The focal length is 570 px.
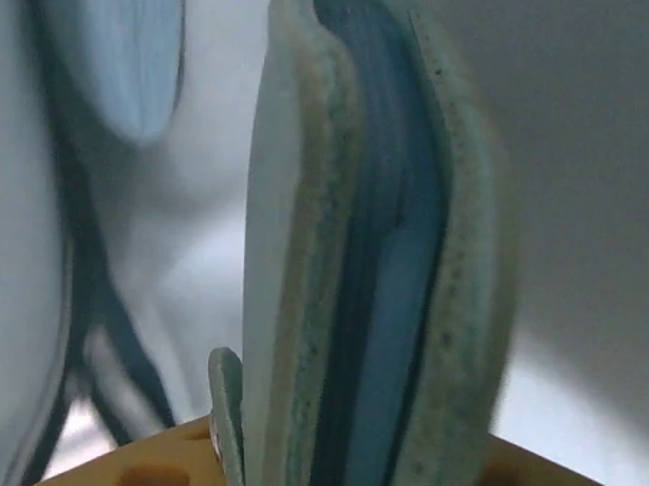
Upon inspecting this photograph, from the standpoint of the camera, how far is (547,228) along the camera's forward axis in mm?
139

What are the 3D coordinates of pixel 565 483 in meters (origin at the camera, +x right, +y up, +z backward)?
(0.028, -0.028, -0.067)

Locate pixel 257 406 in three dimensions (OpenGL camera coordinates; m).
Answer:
(-0.007, -0.017, -0.058)

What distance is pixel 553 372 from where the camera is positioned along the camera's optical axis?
0.504 ft

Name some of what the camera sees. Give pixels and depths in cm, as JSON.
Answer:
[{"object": "thin blue booklet", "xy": [365, 248], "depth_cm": 5.3}]

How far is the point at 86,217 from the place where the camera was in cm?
25.8

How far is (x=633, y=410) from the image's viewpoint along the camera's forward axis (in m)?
0.14

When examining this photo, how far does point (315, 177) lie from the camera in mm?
50

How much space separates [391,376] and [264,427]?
0.01 m

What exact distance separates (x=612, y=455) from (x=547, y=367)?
27 millimetres

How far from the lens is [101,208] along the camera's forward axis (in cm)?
26.0

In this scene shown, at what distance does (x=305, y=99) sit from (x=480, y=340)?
26 millimetres

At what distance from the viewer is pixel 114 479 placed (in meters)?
0.07

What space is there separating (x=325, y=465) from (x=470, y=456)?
1.4 centimetres

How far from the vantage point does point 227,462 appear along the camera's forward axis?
0.07 meters
